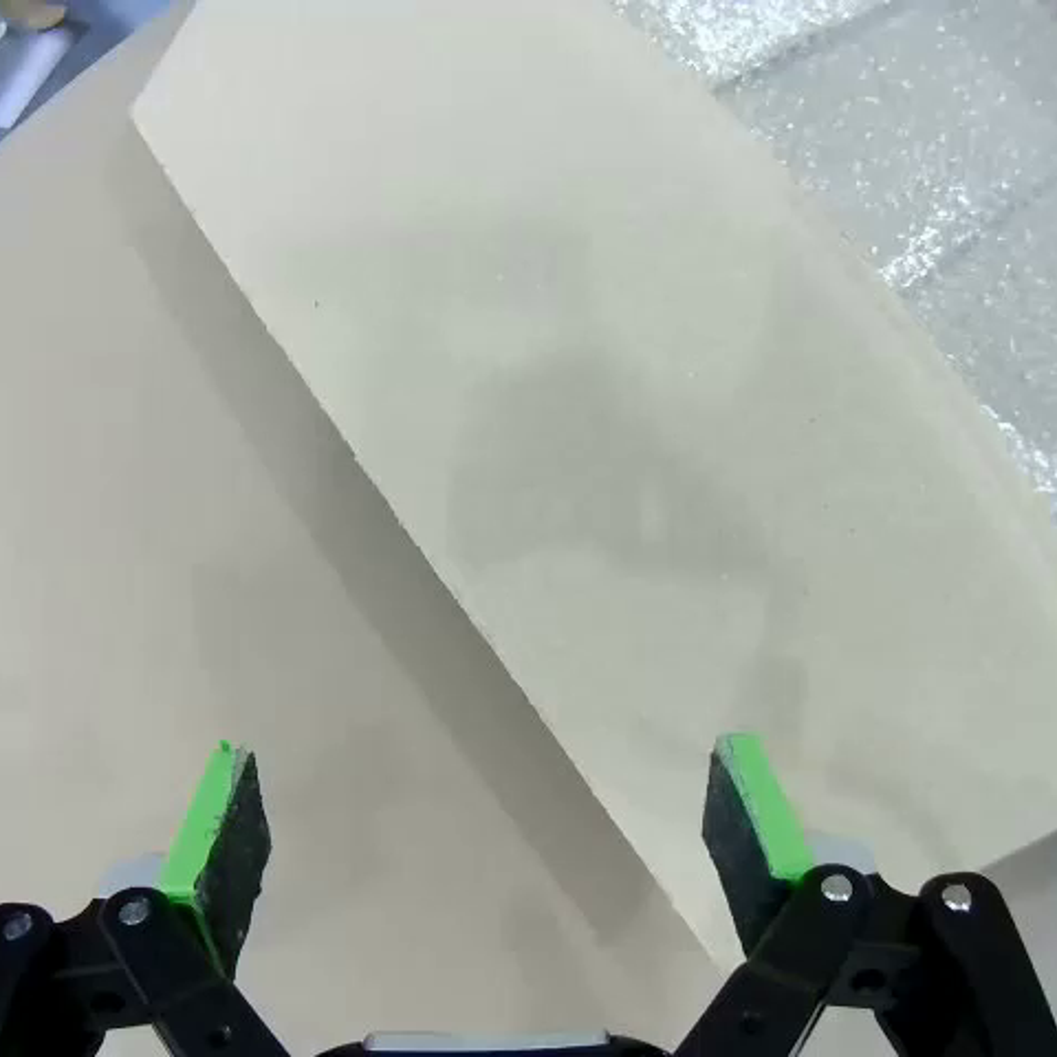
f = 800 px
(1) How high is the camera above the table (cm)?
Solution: 24.2
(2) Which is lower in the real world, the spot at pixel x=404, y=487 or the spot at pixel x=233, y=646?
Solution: spot at pixel x=233, y=646
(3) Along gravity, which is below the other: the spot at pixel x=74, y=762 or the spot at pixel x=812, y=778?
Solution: spot at pixel x=74, y=762
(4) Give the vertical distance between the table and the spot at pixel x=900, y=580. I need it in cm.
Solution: 8.3
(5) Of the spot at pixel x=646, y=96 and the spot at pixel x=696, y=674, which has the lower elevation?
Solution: spot at pixel x=696, y=674
